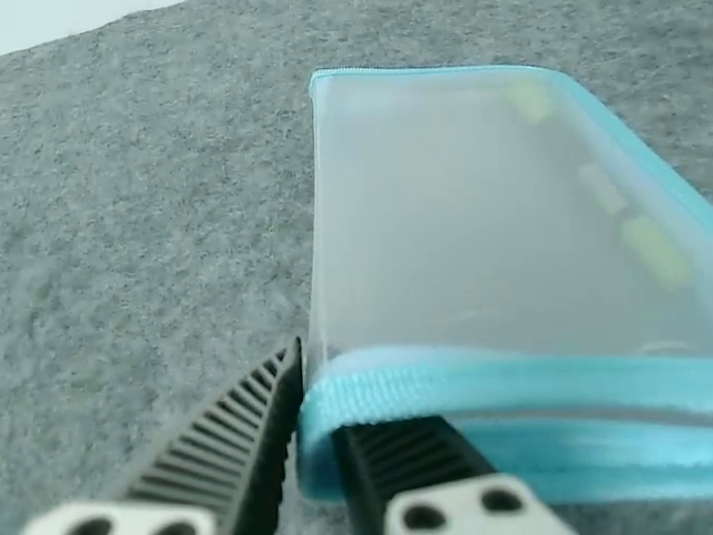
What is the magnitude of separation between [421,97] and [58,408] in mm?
198

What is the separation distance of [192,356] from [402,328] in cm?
8.6

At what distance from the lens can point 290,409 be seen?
107mm

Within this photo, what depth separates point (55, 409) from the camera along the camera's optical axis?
198 mm

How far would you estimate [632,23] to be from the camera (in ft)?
0.787

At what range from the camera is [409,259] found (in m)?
0.181

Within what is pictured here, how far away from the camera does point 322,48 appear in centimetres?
27.8

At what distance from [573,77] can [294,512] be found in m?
0.216

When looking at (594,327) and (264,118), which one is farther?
(264,118)

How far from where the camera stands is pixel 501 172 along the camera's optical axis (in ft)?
0.640

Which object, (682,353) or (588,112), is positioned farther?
(588,112)

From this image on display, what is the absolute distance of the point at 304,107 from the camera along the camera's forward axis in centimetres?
25.4

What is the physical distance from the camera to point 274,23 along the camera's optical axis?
0.298 meters

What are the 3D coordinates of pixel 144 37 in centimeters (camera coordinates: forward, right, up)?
(31.0, -13.0, 14.3)

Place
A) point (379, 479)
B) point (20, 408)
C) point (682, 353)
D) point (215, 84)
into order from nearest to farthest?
point (379, 479) → point (682, 353) → point (20, 408) → point (215, 84)

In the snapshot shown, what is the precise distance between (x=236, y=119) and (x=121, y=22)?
13.4 cm

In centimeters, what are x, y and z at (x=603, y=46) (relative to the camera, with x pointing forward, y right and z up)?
(23.7, 11.6, 10.5)

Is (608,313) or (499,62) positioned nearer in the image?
(608,313)

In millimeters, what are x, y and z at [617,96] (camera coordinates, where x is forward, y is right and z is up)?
(220, 114, 76)

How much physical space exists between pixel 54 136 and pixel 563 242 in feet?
0.873

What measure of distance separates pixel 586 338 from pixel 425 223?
0.068 m

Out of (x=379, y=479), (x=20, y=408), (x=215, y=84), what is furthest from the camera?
(x=215, y=84)

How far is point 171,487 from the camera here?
0.078m
